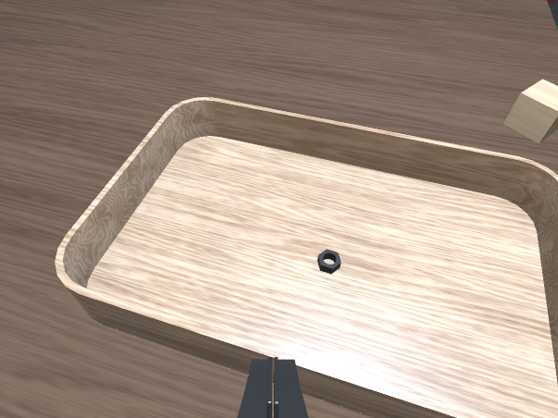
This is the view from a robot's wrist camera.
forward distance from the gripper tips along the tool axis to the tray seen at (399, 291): 10.3 centimetres
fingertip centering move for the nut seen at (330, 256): right 3.6 centimetres and up 0.6 centimetres
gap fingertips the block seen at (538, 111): 31.1 centimetres
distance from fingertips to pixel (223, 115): 22.2 centimetres
